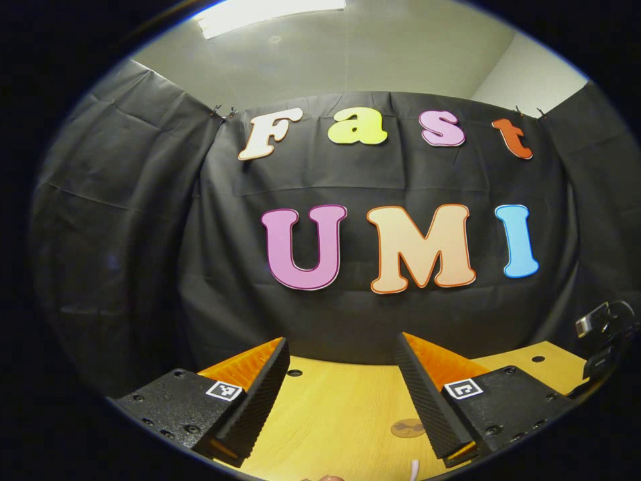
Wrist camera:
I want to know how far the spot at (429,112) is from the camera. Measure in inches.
18.7 inches
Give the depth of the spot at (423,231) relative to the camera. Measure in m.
0.465 meters
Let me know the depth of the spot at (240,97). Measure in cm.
93.3 centimeters
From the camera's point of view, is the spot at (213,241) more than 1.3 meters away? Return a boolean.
False
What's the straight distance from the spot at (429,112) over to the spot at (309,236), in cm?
55.6 centimeters
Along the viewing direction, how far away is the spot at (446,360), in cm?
8.6 centimeters
